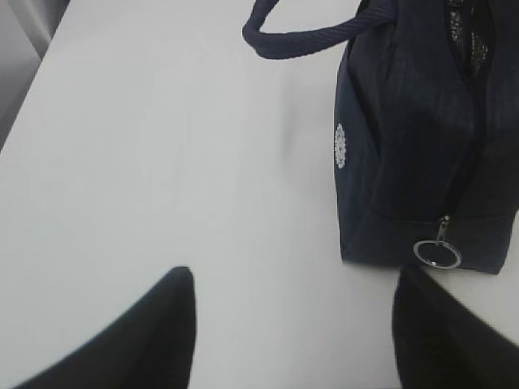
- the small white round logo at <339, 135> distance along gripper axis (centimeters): 23.9
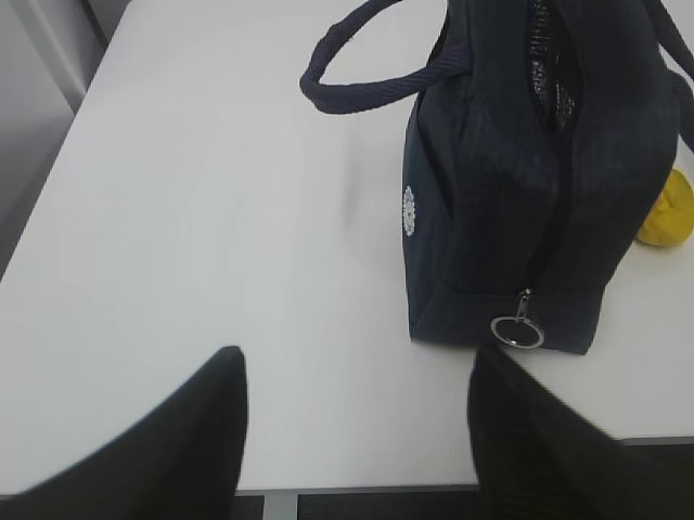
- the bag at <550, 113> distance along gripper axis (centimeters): 14.9
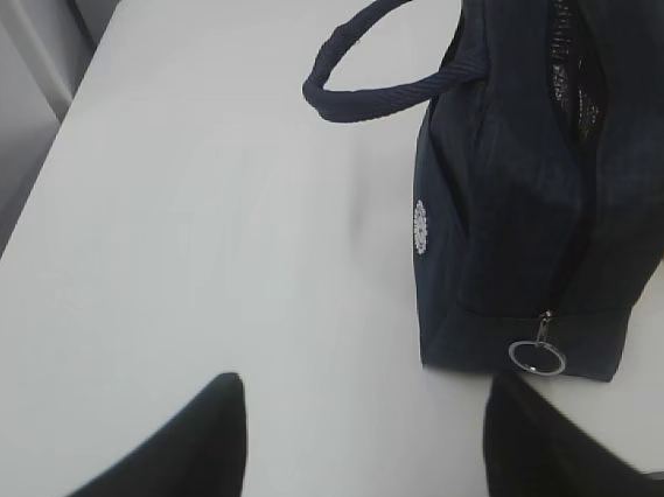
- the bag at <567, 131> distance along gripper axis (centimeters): 14.0
